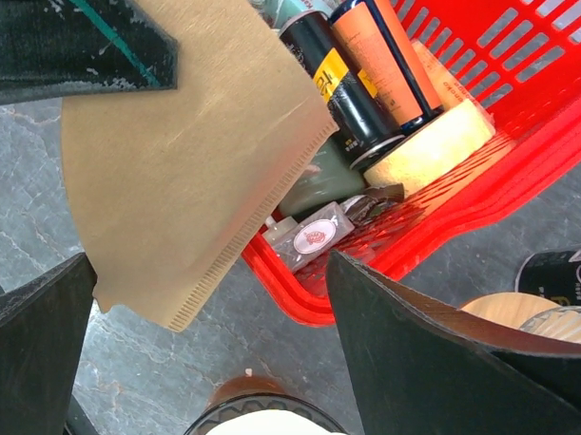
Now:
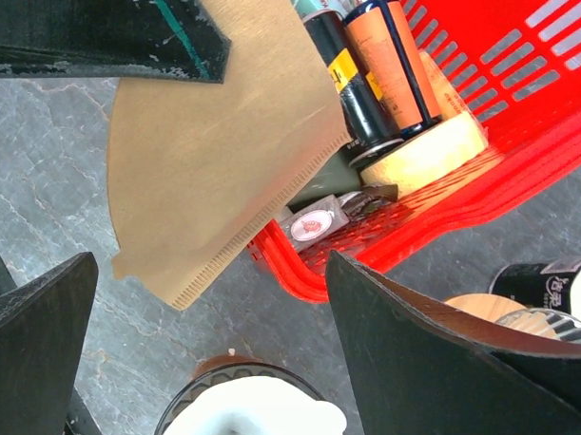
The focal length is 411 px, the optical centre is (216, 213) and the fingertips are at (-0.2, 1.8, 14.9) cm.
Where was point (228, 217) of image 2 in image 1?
[213, 232]
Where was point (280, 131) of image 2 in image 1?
[255, 135]
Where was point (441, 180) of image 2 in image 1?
[448, 175]
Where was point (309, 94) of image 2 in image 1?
[280, 91]
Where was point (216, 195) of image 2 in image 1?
[195, 210]
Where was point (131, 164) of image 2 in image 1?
[94, 187]
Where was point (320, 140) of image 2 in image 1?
[302, 139]
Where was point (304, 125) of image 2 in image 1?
[282, 126]
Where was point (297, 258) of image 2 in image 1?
[292, 279]
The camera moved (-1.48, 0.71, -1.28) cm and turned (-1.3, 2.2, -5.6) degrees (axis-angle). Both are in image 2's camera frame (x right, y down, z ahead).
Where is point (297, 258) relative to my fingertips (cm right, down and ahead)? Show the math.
Same point in image 1: (292, 279)
Lens distortion: small
With the camera's turn undone = (292, 279) rotated by (1.3, -2.2, 5.6) degrees = (269, 275)
Shift in x = 269 - 297 = -28 px
Pixels from centre = 269 - 216 = 53 px
Depth = (focal length * move right - pixels from centre * move ahead) / shift = (411 * (-1.48) - 53 * (-1.28)) / (-28) = (-608.28 - (-67.84)) / (-28) = -540.44 / (-28) = 19.3 cm
Right of the camera = (x - centre x) * depth / focal length = (297 - 216) * 19.3 / 411 = 3.8 cm
Down from the camera = (y - centre y) * depth / focal length = (258 - 213) * 19.3 / 411 = 2.1 cm
Offset = (right, down, depth) - fingertips = (3.8, 2.1, 19.3) - (-0.2, 1.8, 14.9) = (4.0, 0.3, 4.4) cm
Between the fingers? no
